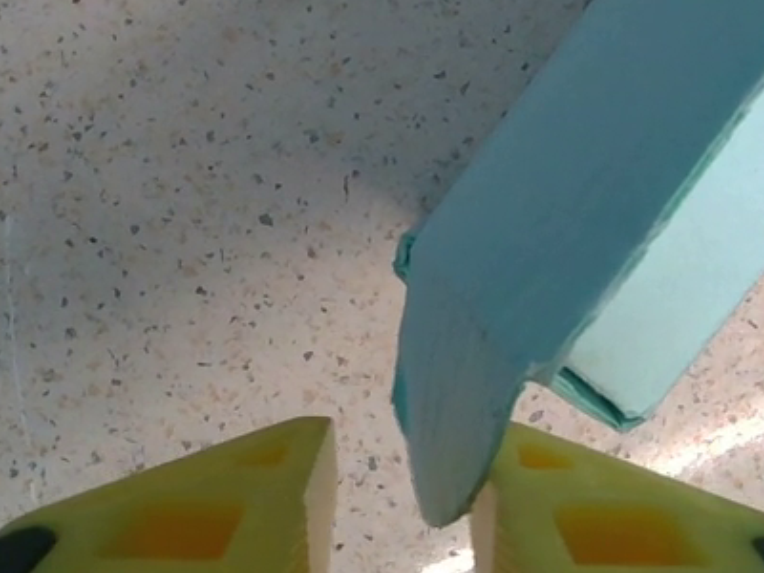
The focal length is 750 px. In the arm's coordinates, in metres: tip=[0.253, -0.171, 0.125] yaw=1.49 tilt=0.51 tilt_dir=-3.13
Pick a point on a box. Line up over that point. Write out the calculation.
Box: pixel (696, 86)
Spot straight below the gripper: (425, 320)
Gap right in the picture: about 0.031 m
Gap up in the picture: about 0.044 m
Picture right, in the arm's axes = (cos(yaw), sin(yaw)) = (cos(1.49), sin(1.49)) = (0.081, 0.997)
Picture up, in the arm's axes = (-sin(yaw), cos(yaw)) = (-0.997, 0.081)
Move = gap right * picture right + gap up * picture up = 0.031 * (0.081, 0.997) + 0.044 * (-0.997, 0.081) = (-0.041, 0.034) m
Goal = tip + move = (0.253, -0.171) + (-0.041, 0.034) = (0.212, -0.137) m
Distance to move = sqrt((-0.041)^2 + 0.034^2) = 0.053 m
Already lined up (within 0.02 m)? 0.053 >= 0.02, so no
